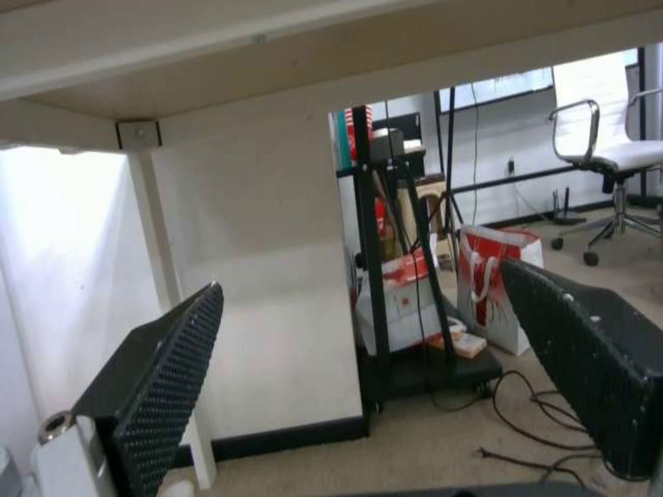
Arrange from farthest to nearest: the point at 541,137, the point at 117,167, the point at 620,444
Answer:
the point at 541,137, the point at 117,167, the point at 620,444

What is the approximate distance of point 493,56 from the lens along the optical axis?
0.683m

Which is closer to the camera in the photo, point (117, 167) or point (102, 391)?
point (102, 391)

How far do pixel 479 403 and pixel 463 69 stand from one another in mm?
709

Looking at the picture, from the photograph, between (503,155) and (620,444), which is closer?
(620,444)

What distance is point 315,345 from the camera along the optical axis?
92.1 centimetres

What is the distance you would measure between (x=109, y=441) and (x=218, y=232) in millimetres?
857

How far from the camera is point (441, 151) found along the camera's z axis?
2.628 meters

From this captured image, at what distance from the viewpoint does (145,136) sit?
0.716 m

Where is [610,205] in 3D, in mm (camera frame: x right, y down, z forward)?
(2404, -304, 2858)

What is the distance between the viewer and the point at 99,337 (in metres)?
0.936

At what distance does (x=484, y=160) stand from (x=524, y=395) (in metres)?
2.217

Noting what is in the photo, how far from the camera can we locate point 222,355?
929 mm

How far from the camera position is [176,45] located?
0.926 ft

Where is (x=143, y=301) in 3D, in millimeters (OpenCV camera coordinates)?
(-512, 101, 918)

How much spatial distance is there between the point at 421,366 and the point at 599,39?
75.2cm

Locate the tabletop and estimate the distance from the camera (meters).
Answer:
(276, 62), 0.511 meters

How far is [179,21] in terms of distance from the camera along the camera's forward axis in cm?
27.7
